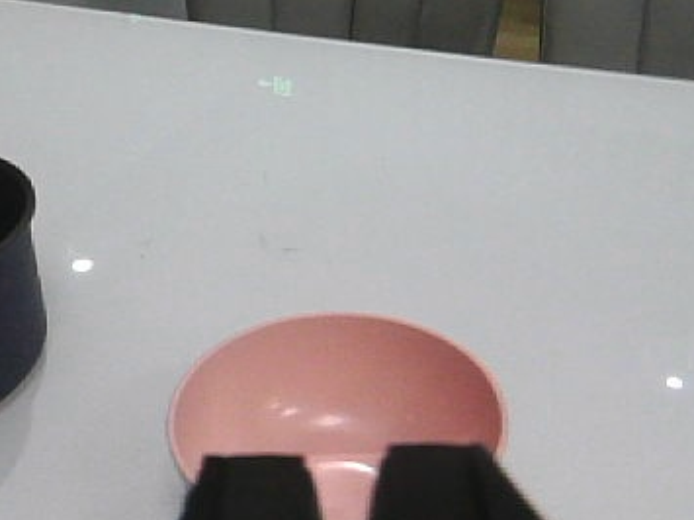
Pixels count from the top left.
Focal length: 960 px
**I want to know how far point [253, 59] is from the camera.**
90.3 centimetres

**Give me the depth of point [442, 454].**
10.5 centimetres

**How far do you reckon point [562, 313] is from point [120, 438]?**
25.2 centimetres

